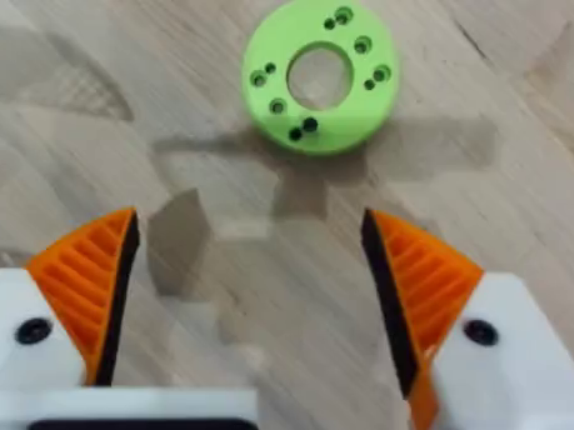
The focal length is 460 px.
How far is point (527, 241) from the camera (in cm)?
28.2
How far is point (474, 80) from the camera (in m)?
0.273
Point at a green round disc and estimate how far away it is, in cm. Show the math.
Pixel: (309, 25)
Opposite edges: (243, 77), (398, 77)
Size in pixels = 398 − 243 = 155 px
Real size ≈ 8.7 cm
Distance = focal length × real size ÷ size in pixels = 460 × 8.7 ÷ 155 = 25.8 cm
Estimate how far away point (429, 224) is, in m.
0.284
